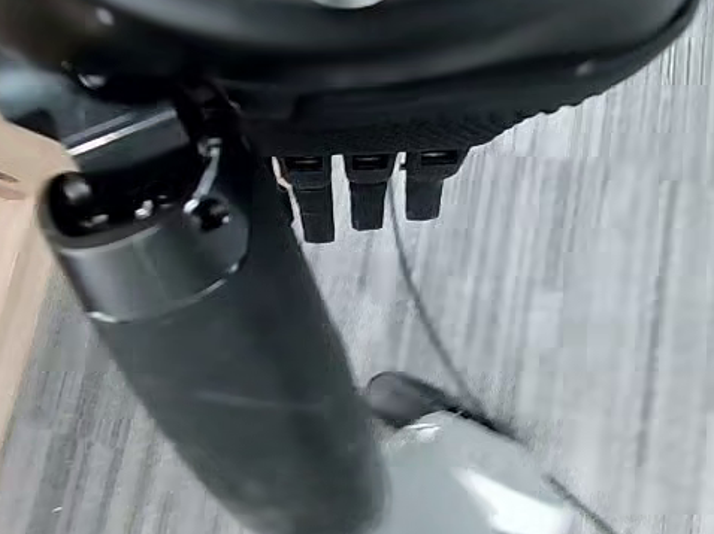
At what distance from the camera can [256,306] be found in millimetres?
62

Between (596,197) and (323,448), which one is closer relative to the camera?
(323,448)

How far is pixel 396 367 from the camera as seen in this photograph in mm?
538

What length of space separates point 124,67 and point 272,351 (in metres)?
0.042

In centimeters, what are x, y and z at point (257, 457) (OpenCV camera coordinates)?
(-1.7, 3.2, 7.4)

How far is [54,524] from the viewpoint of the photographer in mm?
498

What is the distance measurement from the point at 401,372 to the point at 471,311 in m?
0.111

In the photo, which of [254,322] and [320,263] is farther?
[320,263]

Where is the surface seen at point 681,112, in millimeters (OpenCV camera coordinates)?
(371, -177, 542)

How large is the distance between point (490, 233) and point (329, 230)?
442 millimetres

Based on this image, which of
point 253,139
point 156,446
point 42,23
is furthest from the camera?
point 156,446

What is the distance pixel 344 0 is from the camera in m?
0.044

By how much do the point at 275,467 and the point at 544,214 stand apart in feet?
1.764

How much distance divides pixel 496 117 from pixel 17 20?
0.058 metres

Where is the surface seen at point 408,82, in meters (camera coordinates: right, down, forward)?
(0.006, -0.021, 0.053)

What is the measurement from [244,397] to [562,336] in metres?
0.530

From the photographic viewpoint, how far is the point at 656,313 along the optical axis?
52.3cm

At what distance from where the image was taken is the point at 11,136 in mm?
373

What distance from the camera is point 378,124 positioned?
2.48 inches

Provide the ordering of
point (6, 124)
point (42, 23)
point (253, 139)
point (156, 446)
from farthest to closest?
point (156, 446)
point (6, 124)
point (253, 139)
point (42, 23)

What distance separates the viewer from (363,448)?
9.0 centimetres

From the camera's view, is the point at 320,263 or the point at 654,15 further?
the point at 320,263

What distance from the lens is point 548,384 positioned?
523 millimetres
